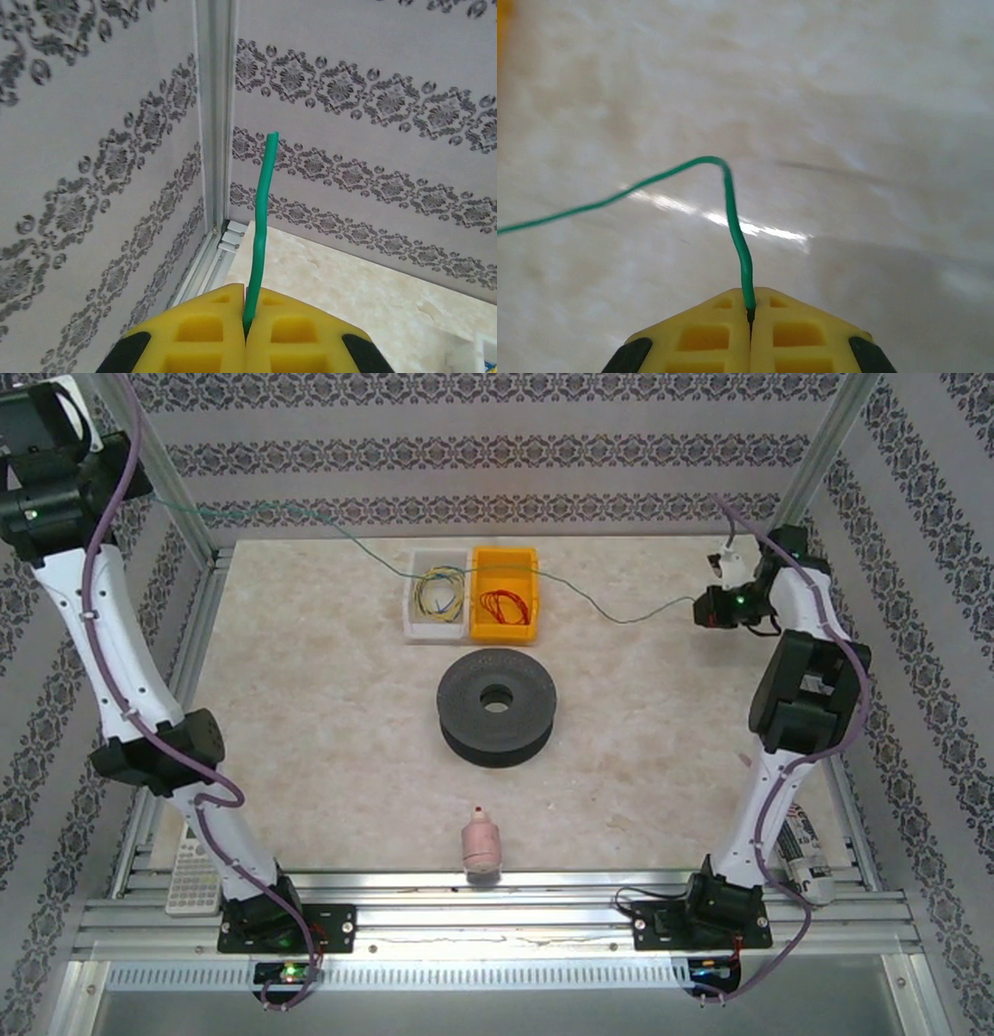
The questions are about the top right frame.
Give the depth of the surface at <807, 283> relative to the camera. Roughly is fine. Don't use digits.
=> sixteen centimetres
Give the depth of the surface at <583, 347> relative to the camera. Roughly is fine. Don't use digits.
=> twenty-one centimetres
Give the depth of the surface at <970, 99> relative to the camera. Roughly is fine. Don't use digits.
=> fourteen centimetres
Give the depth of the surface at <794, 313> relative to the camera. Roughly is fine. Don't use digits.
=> seven centimetres
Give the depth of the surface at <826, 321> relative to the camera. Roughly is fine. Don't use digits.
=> seven centimetres
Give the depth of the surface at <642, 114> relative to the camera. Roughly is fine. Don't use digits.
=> twenty centimetres
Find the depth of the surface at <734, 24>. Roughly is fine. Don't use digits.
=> eighteen centimetres
